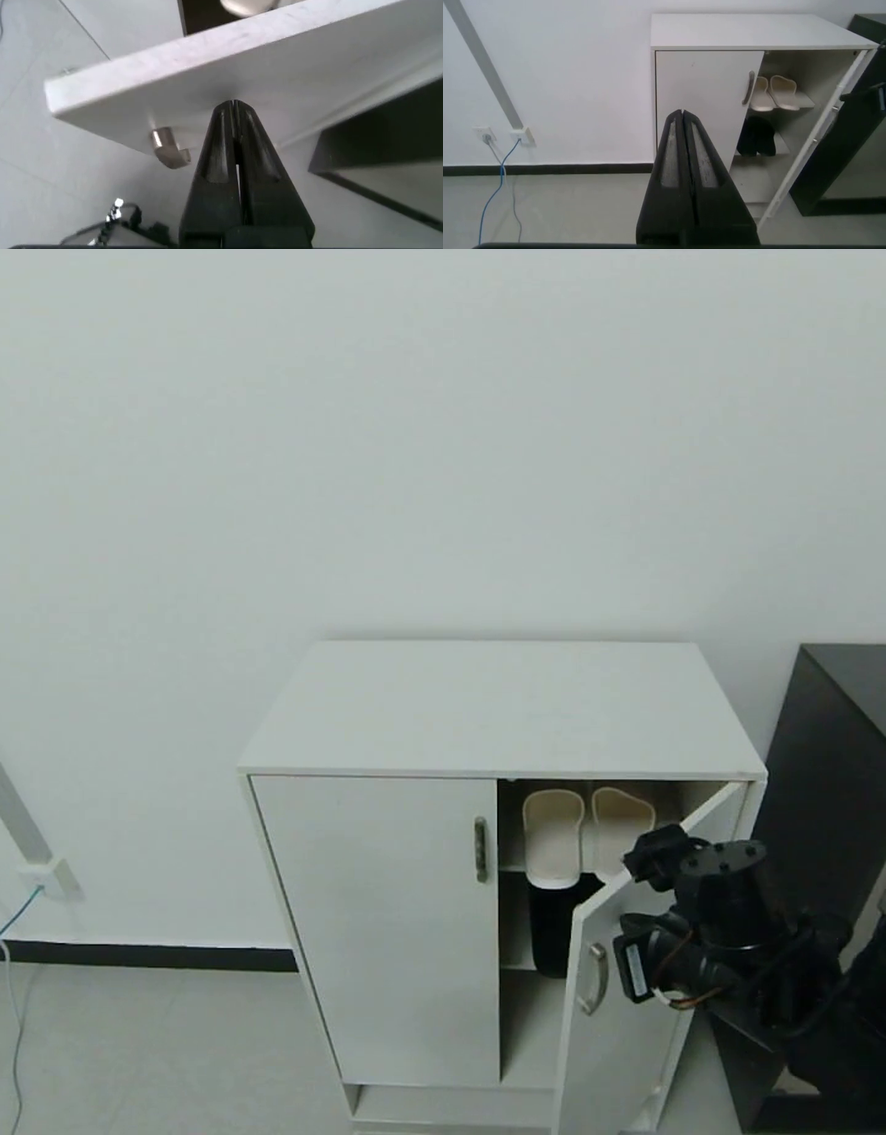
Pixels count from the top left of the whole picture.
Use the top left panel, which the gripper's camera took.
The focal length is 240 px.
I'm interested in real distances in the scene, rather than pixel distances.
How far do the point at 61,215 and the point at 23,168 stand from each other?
24.7cm

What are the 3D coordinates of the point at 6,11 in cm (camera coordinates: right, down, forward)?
(-98.2, -51.7, 106.5)

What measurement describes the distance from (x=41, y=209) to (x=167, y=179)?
18.79 inches

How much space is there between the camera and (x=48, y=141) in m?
0.919

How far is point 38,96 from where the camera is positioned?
3.174 ft

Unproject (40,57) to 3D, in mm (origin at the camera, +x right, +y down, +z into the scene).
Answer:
(-781, -288, 1014)

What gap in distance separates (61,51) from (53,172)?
1.695ft

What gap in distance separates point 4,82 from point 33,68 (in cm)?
13.5

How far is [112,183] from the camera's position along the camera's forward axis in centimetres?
87.8

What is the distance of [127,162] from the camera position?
35.06 inches

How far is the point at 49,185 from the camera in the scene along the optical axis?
883mm

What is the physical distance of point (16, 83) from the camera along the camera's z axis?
99.0 centimetres

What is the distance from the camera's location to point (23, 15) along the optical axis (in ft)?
3.487

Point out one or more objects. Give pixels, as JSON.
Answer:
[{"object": "handle", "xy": [169, 146]}]

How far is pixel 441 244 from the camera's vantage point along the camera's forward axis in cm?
84.5
